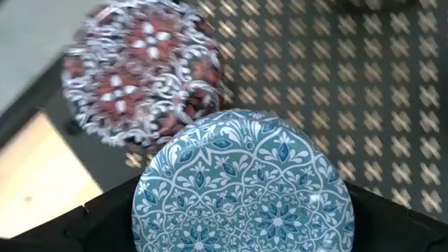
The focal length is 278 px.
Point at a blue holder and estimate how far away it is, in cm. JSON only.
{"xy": [242, 199], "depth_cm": 7.5}
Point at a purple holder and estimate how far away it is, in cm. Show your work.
Position in the image: (144, 68)
Edge pixels: (75, 115), (208, 23)
Size in pixels = sqrt((208 - 75)^2 + (115 - 23)^2) = 162 px
Actual size: about 5.9 cm
Distance from the camera = focal length * actual size / size in pixels = 278 * 5.9 / 162 = 10.1 cm
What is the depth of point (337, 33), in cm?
25.2
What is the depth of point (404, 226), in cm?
6.8
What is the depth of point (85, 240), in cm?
5.9
